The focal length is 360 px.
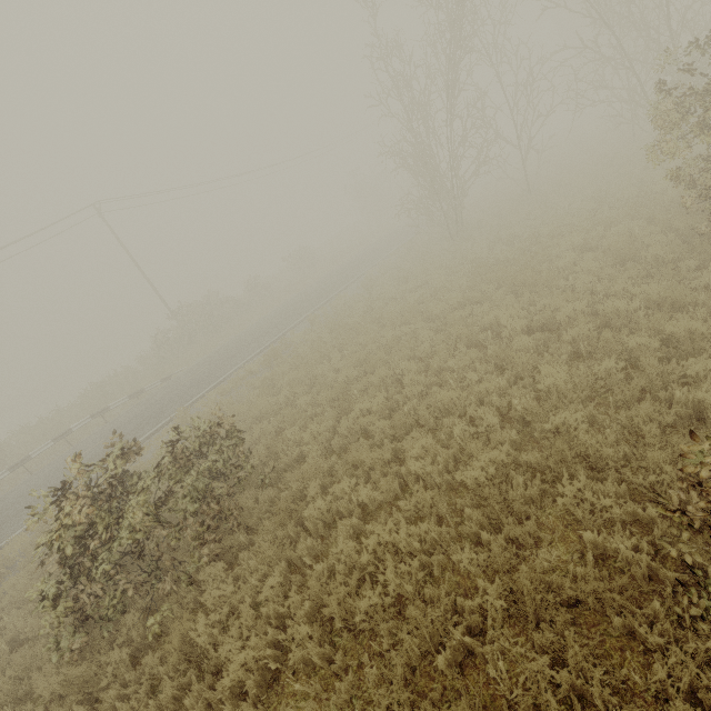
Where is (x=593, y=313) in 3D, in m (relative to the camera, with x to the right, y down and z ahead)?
(5.45, -0.95, 8.13)

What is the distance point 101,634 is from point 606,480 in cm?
863

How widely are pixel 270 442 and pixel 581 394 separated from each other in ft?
21.4

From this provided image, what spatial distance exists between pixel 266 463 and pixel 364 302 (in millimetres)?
9969

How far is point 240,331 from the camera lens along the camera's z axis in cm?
2558

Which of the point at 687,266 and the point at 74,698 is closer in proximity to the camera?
the point at 74,698

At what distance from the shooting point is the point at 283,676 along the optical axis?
4543 mm

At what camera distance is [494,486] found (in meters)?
5.27

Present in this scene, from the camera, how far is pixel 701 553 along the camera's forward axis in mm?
3512

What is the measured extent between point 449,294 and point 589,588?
10.0 m

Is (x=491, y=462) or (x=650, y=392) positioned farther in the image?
(x=650, y=392)

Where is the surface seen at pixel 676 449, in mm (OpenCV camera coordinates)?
(3849, 1127, 4270)

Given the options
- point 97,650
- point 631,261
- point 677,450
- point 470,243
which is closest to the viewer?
point 677,450

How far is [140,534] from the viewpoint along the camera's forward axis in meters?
6.09

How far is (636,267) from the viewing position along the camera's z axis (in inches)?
318

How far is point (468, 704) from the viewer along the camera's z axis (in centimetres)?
320

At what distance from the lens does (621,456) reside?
15.8 ft

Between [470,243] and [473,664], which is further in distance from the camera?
[470,243]

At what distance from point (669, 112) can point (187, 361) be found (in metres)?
26.3

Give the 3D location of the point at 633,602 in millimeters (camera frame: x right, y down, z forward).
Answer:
(2838, 2521, 3625)

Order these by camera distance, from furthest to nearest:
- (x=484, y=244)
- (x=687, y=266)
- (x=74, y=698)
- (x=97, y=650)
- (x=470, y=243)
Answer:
(x=470, y=243), (x=484, y=244), (x=687, y=266), (x=97, y=650), (x=74, y=698)
